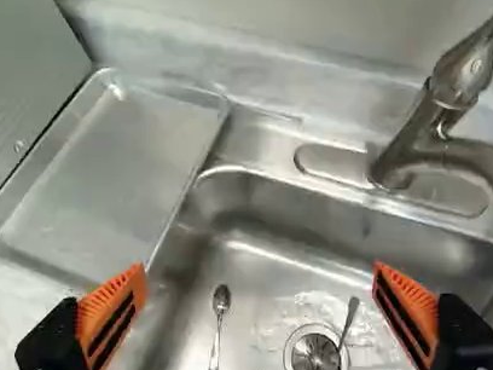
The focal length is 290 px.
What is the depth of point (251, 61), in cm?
39.5
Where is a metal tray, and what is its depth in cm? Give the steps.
Position in the image: (86, 209)
Edges: (45, 275), (147, 82)
Apparent size = sqrt((147 - 45)^2 + (275 - 82)^2) = 218 px
Real size: about 30.9 cm
Depth = focal length * real size / apparent size = 290 * 30.9 / 218 = 41.1 cm
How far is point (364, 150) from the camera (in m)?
0.40
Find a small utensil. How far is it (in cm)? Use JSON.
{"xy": [220, 300], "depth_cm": 52.1}
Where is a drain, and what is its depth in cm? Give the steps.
Position in the image: (314, 364)
Edges: (284, 360), (348, 360)
Apparent size = 348 - 284 = 64 px
Real size: about 10.8 cm
Depth = focal length * real size / apparent size = 290 * 10.8 / 64 = 48.9 cm
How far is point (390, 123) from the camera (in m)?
0.41
